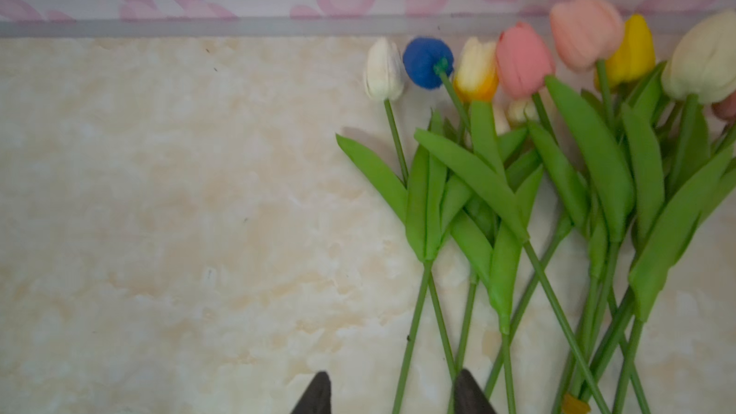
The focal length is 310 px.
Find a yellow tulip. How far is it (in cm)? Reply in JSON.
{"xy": [477, 66], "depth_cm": 22.4}
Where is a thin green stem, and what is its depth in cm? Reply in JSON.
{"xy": [427, 269], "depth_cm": 22.5}
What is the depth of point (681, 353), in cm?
20.7
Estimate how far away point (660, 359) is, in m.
0.207
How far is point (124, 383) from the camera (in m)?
0.237
